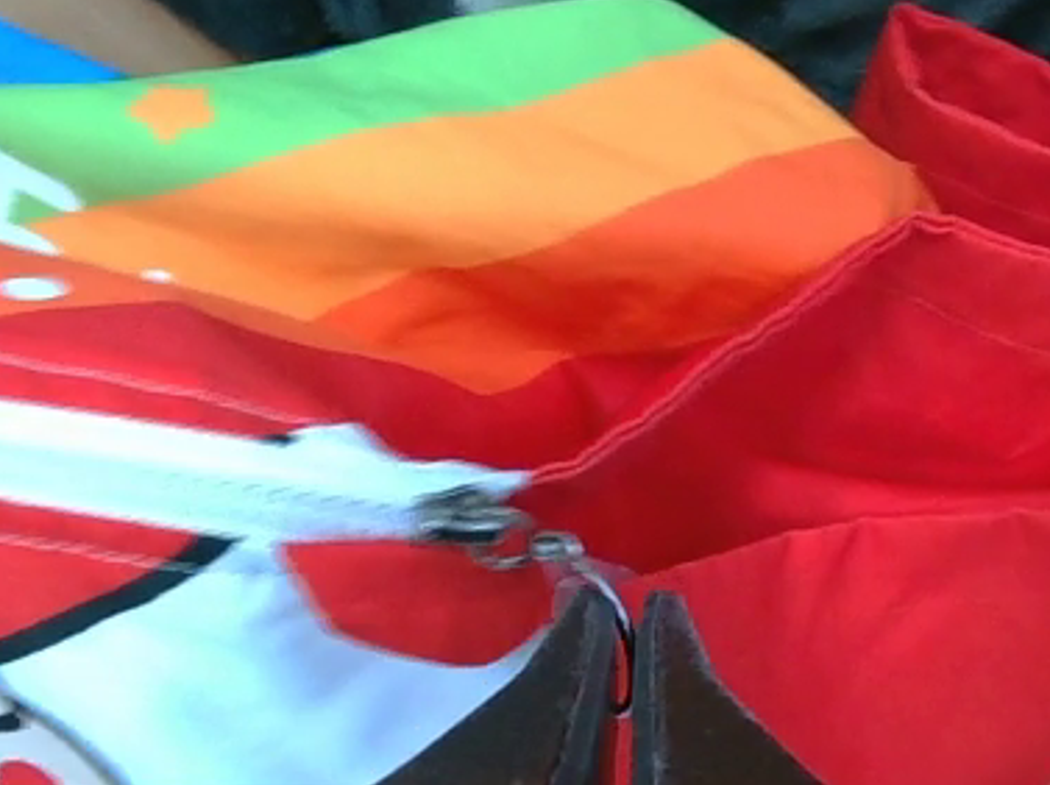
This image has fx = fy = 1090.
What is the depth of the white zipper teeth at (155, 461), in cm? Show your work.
True size ≈ 1.5 cm
Opposite edges: (149, 526), (160, 423)
Size in the image = √((160 - 149)² + (526 - 423)²) = 104 px
Depth = focal length · true size / size in the image = 1090 · 1.5 / 104 = 15.7 cm
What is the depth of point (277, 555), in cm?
15.4
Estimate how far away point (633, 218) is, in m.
0.209
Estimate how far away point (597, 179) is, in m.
0.212
